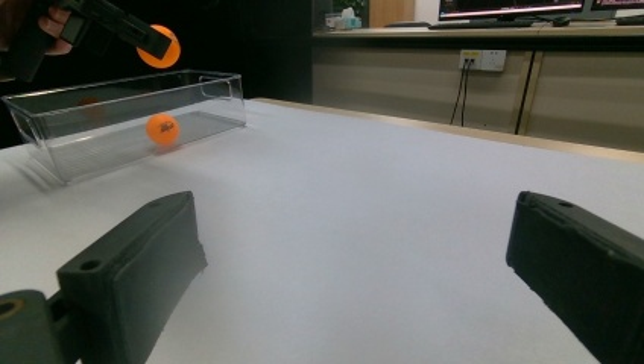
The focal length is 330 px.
Prompt: narrower than 2.6 centimetres, the orange ball at (161, 126)? Format: JSON
Response: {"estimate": false}

